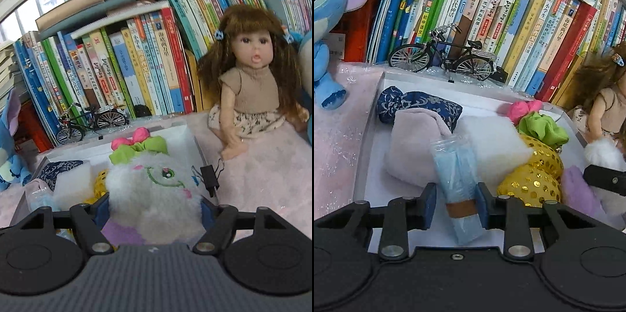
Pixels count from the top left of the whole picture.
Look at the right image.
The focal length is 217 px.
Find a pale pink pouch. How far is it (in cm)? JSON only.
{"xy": [412, 150], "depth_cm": 16.7}
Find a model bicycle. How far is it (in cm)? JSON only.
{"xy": [441, 54], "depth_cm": 34.4}
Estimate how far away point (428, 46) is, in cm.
30.8
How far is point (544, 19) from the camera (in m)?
0.34
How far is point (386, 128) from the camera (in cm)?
22.4
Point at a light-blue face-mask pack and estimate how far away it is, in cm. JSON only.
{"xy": [455, 167], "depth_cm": 15.0}
